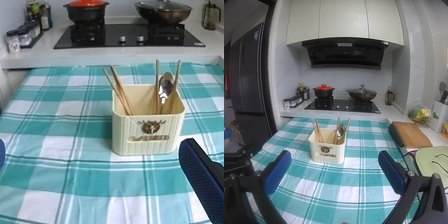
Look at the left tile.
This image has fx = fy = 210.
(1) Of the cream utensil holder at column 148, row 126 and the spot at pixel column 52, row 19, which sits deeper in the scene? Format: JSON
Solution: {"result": "spot at pixel column 52, row 19"}
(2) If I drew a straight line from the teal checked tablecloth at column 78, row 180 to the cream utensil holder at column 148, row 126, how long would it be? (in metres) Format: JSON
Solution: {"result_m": 0.187}
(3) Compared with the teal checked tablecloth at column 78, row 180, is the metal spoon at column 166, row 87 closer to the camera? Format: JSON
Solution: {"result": false}
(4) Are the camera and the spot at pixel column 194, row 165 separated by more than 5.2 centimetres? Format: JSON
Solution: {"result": true}
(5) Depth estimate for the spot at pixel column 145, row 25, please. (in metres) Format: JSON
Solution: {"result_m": 1.208}
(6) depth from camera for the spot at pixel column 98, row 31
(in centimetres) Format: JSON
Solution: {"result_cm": 102.0}
